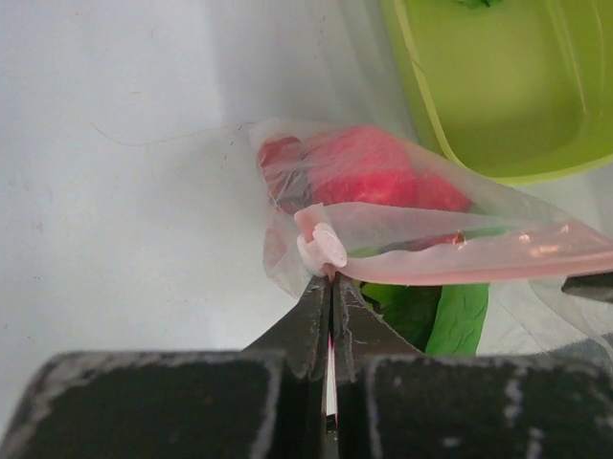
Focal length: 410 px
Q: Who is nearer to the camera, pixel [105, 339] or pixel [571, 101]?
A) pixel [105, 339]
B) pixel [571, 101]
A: A
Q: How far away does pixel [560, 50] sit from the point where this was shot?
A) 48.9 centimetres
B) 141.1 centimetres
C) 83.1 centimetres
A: A
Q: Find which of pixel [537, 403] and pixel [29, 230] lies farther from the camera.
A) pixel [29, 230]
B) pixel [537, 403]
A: A
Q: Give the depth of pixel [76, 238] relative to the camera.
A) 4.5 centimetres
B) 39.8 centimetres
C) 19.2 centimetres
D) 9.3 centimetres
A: B
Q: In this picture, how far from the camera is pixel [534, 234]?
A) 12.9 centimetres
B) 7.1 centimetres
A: A
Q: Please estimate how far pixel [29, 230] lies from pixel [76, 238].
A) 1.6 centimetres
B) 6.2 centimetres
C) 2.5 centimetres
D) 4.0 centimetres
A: D
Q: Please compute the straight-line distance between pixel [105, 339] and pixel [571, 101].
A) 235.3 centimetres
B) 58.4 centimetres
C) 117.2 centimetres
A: B
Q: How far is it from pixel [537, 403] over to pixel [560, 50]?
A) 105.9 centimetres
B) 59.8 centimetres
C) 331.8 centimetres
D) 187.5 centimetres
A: B
